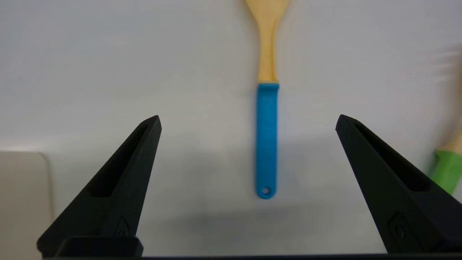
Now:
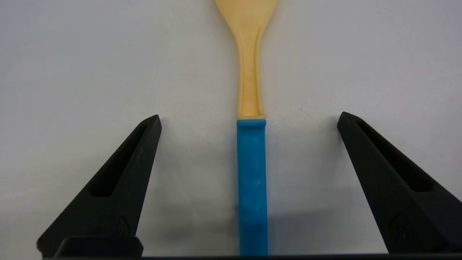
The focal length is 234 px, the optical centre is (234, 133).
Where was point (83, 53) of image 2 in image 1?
[138, 31]
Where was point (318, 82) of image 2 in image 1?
[317, 61]
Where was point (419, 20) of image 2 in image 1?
[393, 19]
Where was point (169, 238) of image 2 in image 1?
[201, 174]
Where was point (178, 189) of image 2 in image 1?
[209, 137]
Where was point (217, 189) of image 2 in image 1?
[239, 138]
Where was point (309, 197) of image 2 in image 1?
[308, 147]
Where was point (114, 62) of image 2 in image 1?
[163, 39]
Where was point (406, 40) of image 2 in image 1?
[384, 34]
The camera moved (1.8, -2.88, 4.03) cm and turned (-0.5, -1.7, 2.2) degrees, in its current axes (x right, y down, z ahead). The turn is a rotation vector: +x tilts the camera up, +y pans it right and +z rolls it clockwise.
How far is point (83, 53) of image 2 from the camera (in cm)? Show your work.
Match in image 1: (138, 31)
Lens distortion: small
Without the rotation = (138, 31) rotated by (0.5, 1.7, -2.2) degrees = (142, 33)
Disparity in x = 142 - 83 = 59 px
Pixels from centre = 142 - 234 = -92 px
Depth = (focal length × move right - pixels from centre × move ahead) / disparity = (234 × 1.8 - (-92) × 4.03) / 59 = (421.2 - (-370.76)) / 59 = 791.96 / 59 = 13.4 cm
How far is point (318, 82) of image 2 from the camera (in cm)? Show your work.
Match in image 1: (317, 61)
Lens distortion: small
Without the rotation = (317, 61) rotated by (0.5, 1.7, -2.2) degrees = (322, 55)
Disparity in y = 55 - 82 = -27 px
Pixels from centre = 55 - 133 = -78 px
Depth = (focal length × move down - pixels from centre × move ahead) / disparity = (234 × (-2.88) - (-78) × 4.03) / (-27) = (-673.92 - (-314.34)) / (-27) = -359.58 / (-27) = 13.3 cm
